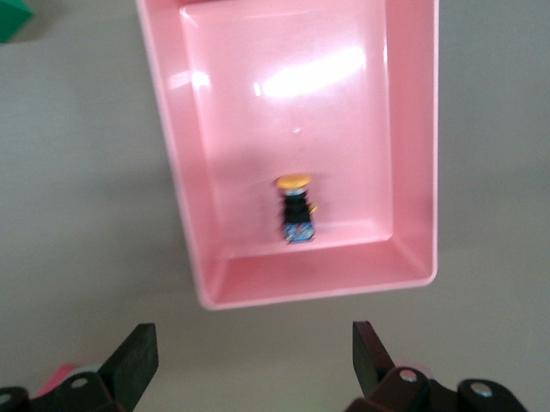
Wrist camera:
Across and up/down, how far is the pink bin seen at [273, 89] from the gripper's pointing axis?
0.9 cm to the right, 16.8 cm up
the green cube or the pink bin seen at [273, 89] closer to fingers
the pink bin
